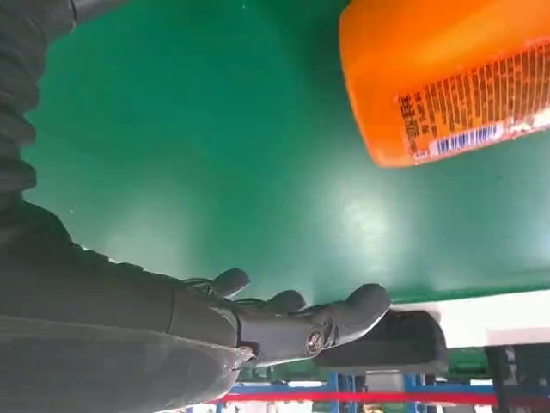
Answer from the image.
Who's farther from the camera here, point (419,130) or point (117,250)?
point (117,250)
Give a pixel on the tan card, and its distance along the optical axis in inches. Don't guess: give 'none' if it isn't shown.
none
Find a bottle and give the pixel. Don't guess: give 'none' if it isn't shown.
(492,77)
